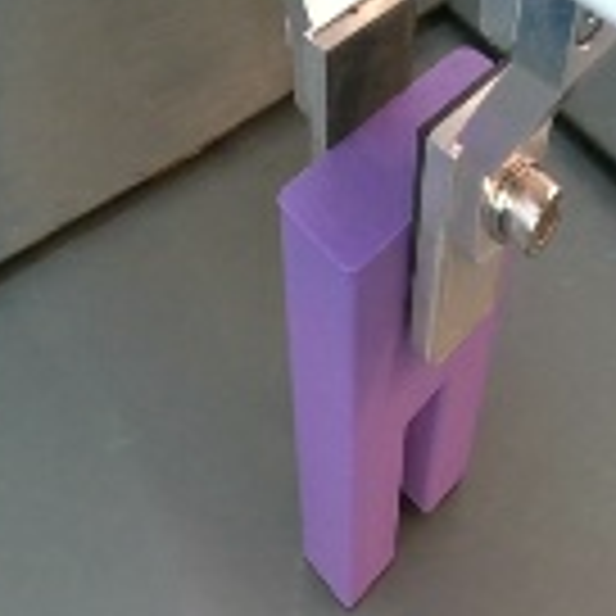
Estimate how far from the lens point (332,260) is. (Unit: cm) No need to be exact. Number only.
13
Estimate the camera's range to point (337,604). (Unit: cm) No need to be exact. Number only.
20
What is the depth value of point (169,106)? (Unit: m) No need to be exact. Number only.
0.28
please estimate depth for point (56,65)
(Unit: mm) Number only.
264
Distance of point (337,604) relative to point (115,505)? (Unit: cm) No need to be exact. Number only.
7
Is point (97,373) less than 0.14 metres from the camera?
No.
